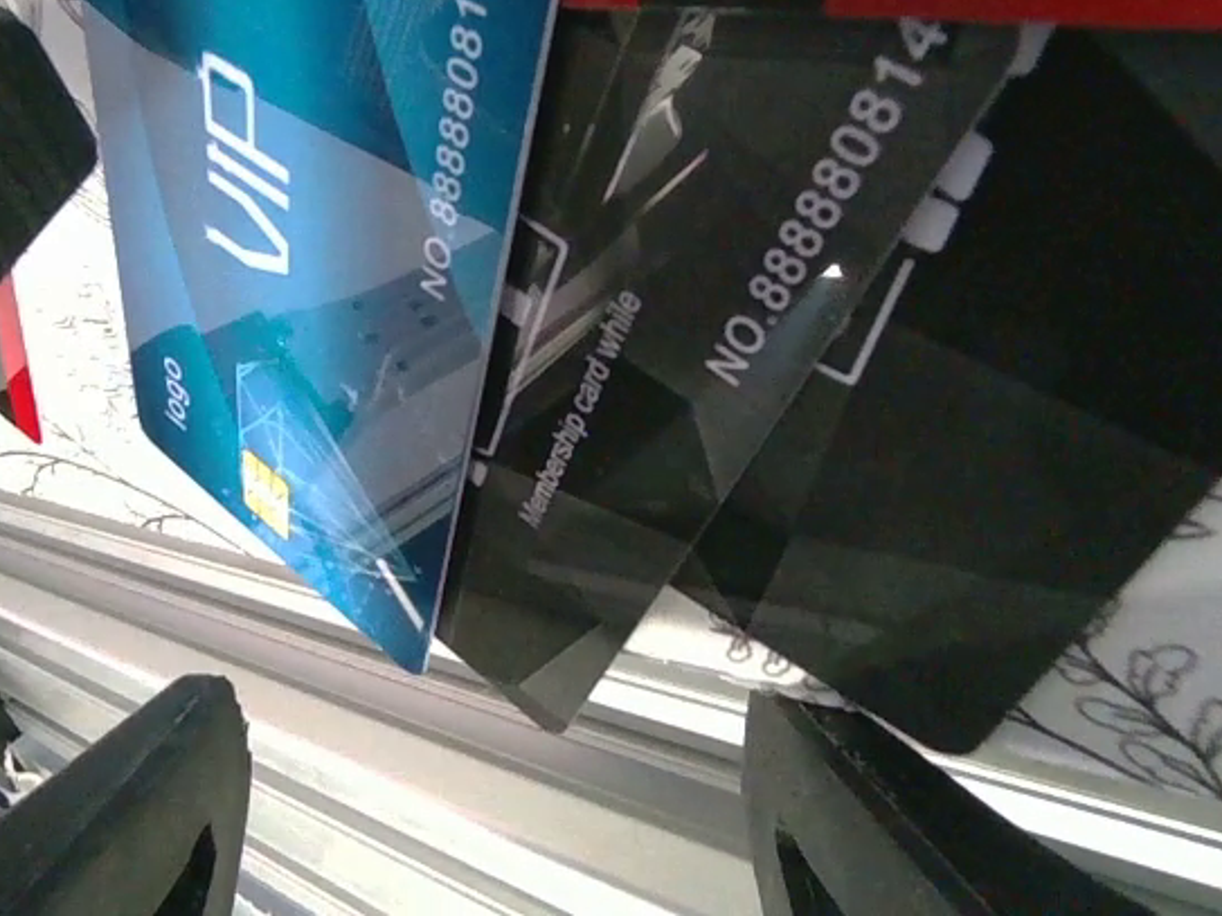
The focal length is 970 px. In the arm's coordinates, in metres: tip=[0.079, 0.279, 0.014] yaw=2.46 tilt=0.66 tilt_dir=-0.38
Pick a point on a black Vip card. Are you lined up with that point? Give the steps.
Black Vip card: at (1110, 307)
Going straight down, the gripper lands at: (553, 674)
Offset right in the image: about 0.034 m
Offset up in the image: about 0.056 m
Image right, in the arm's axes = (cos(yaw), sin(yaw)) = (cos(2.46), sin(2.46)) = (-0.777, 0.630)
Image up, in the arm's axes = (-sin(yaw), cos(yaw)) = (-0.630, -0.777)
Move = offset right * image right + offset up * image up = 0.034 * (-0.777, 0.630) + 0.056 * (-0.630, -0.777) = (-0.062, -0.022) m
Target = tip + move = (0.079, 0.279) + (-0.062, -0.022) = (0.017, 0.257) m
Distance to move = sqrt((-0.062)^2 + (-0.022)^2) = 0.066 m
Lined up (within 0.02 m)? 0.066 >= 0.02, so no
